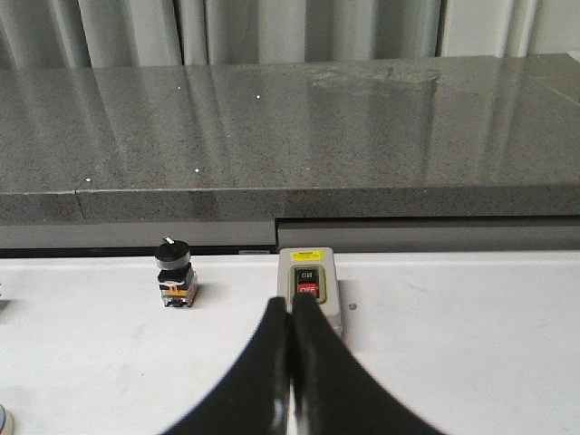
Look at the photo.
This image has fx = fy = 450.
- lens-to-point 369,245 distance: 550 mm
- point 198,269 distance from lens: 533 mm
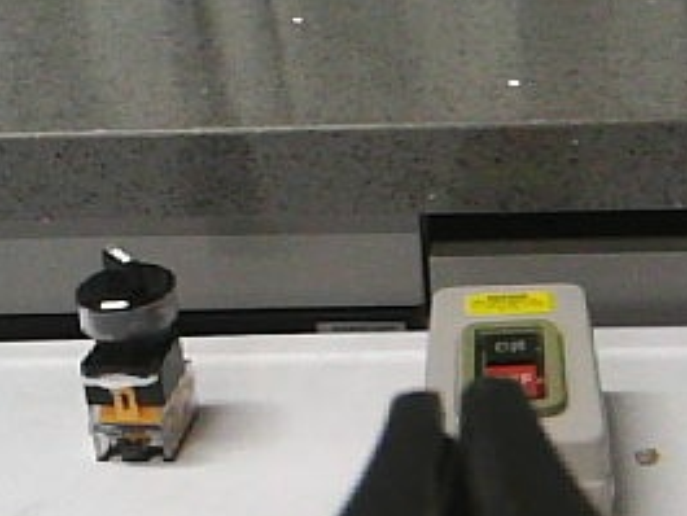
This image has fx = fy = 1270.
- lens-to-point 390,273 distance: 553 mm
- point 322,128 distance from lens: 514 mm
